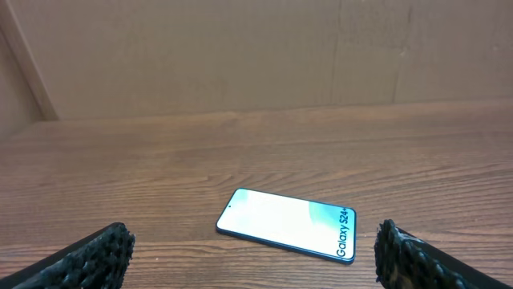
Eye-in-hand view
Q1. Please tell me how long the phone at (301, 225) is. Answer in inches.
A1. About 6.1 inches.

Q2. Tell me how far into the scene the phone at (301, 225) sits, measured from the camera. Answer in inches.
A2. About 11.8 inches.

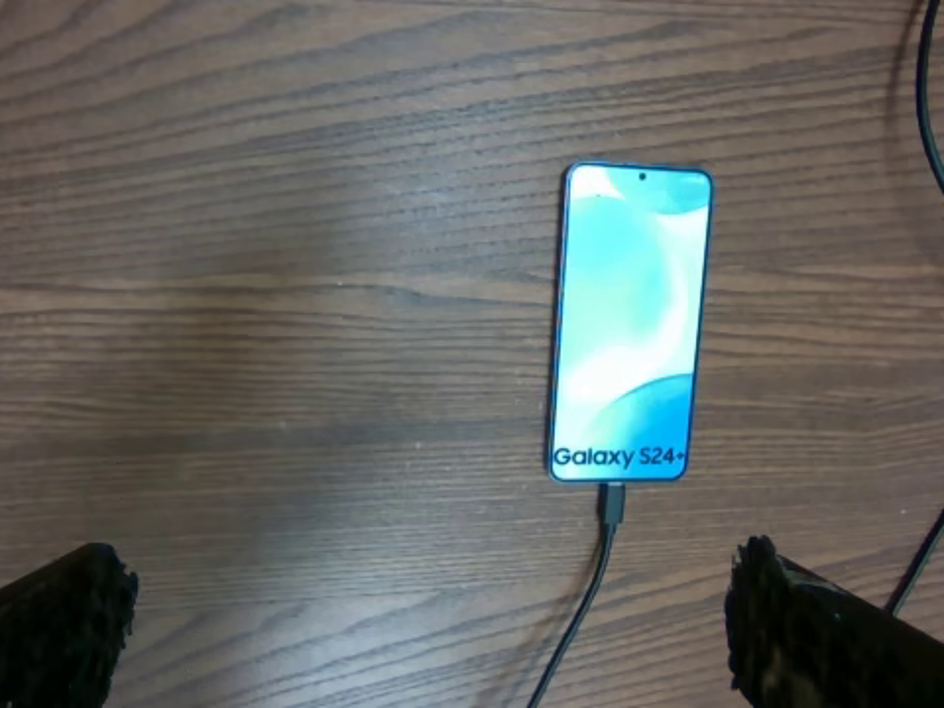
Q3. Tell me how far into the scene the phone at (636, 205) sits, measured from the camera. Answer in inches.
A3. About 12.1 inches.

